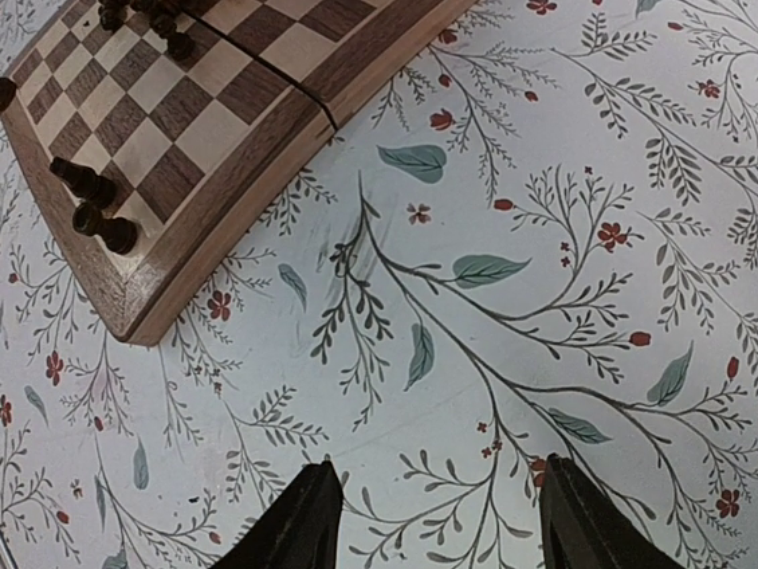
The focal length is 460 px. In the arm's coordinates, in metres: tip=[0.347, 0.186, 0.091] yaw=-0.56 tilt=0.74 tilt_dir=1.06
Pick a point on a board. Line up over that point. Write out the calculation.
Board: at (220, 232)
Going straight down, the gripper lands at: (448, 439)
Offset right in the picture ≈ -0.097 m
Offset up in the picture ≈ 0.088 m
Picture right, in the arm's axes = (cos(yaw), sin(yaw)) = (cos(-0.56), sin(-0.56)) = (0.847, -0.531)
Picture up, in the arm's axes = (-sin(yaw), cos(yaw)) = (0.531, 0.847)
Move = offset right × picture right + offset up × picture up = -0.097 × (0.847, -0.531) + 0.088 × (0.531, 0.847) = (-0.035, 0.126) m
Target = tip + move = (0.347, 0.186) + (-0.035, 0.126) = (0.312, 0.312) m
Length of the move = √((-0.035)² + 0.126²) = 0.131 m
Already lined up (within 0.02 m)? 0.131 ≥ 0.02, so no
